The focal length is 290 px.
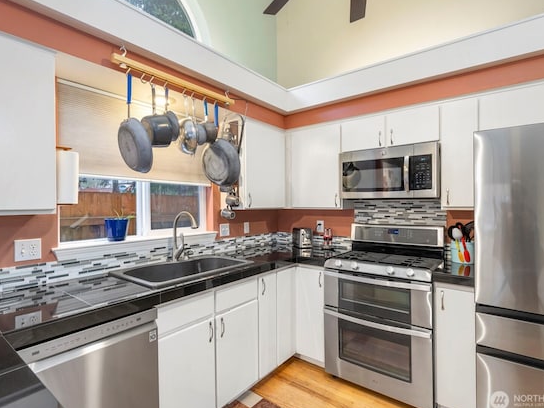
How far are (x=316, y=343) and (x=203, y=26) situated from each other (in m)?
2.98

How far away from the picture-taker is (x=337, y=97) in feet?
8.48

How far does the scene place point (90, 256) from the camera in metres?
1.75

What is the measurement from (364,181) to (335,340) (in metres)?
1.26

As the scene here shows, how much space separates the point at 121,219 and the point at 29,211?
674mm

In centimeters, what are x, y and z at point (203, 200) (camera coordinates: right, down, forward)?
(-62, -3, 264)

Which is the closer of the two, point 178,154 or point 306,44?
point 178,154

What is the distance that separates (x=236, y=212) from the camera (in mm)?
2797

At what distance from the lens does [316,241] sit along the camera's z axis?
3.02m

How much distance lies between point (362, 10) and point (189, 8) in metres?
1.58

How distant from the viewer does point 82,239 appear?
186 cm

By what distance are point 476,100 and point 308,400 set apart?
93.4 inches

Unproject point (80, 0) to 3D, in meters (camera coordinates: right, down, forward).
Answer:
(-0.95, -1.01, 1.42)

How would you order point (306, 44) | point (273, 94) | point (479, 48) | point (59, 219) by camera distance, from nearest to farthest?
1. point (59, 219)
2. point (479, 48)
3. point (273, 94)
4. point (306, 44)

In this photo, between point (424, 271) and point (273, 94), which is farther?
point (273, 94)

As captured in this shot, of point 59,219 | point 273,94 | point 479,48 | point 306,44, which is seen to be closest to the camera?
point 59,219

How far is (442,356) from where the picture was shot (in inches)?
74.3

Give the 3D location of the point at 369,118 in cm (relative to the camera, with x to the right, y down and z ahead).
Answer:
(81, -72, 248)

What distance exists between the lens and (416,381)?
1931 millimetres

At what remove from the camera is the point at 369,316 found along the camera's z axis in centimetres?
209

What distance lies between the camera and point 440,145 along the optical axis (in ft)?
7.14

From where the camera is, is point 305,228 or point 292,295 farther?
point 305,228

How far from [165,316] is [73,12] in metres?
1.58
